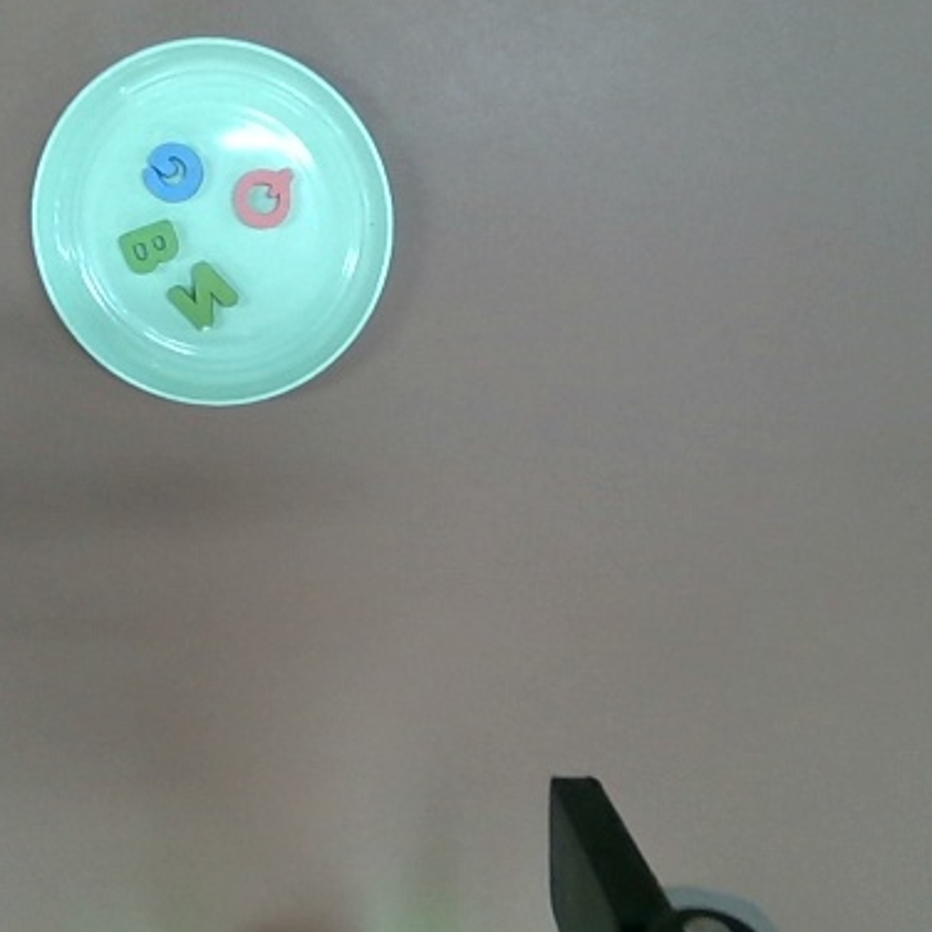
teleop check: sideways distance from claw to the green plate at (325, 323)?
Right 1.2 cm

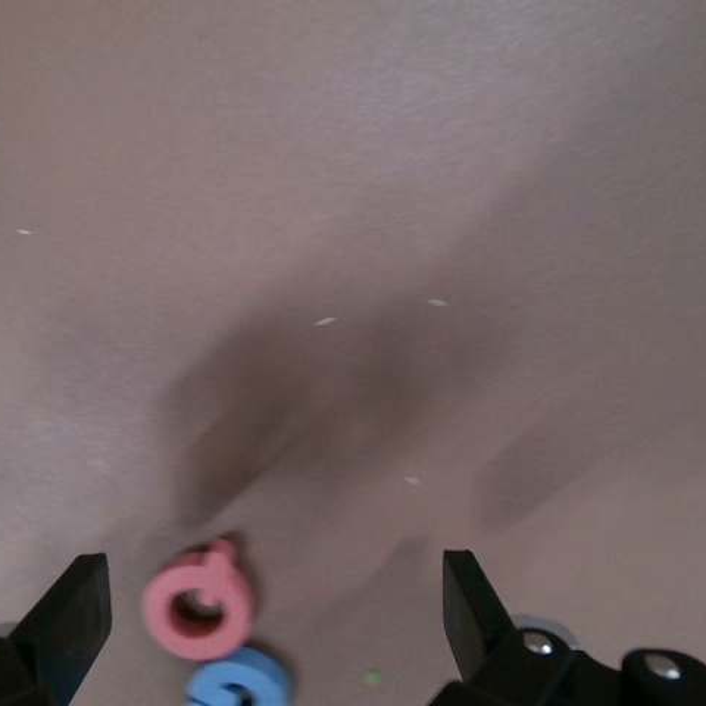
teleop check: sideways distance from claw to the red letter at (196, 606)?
Left 2.7 cm

